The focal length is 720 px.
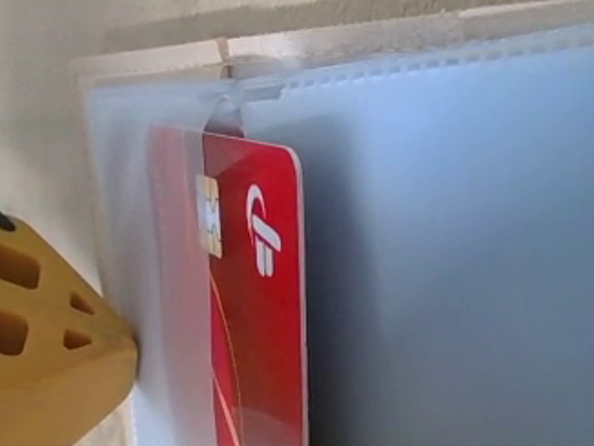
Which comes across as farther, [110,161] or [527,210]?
[110,161]

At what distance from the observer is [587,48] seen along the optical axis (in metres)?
0.066

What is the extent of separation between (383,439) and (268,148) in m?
0.039

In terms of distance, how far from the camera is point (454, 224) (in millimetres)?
78

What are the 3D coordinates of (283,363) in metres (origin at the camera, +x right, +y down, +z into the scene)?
(-0.002, 0.016, 0.083)

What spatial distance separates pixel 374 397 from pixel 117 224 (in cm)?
7.7

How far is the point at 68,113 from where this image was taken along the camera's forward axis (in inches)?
7.03

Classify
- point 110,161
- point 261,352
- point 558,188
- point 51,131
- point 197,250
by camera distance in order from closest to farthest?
point 558,188 → point 261,352 → point 197,250 → point 110,161 → point 51,131

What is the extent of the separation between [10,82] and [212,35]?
119 mm

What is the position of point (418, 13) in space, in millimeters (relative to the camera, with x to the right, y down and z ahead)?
(14, -24, 84)

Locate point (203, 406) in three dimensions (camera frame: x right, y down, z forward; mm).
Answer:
(-16, 31, 118)

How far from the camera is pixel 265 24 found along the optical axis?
0.356 ft

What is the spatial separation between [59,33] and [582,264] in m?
0.148

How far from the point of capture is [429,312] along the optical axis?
0.268ft

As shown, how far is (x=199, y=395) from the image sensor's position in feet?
0.389

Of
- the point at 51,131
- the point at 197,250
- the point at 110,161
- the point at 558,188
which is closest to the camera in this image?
the point at 558,188

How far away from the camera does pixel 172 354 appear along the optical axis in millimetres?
130

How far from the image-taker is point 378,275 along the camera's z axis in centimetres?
8.7

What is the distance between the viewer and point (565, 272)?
69 mm

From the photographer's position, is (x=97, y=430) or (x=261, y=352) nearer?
(x=261, y=352)

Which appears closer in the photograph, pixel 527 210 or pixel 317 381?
pixel 527 210

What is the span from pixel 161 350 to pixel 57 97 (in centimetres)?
8.2
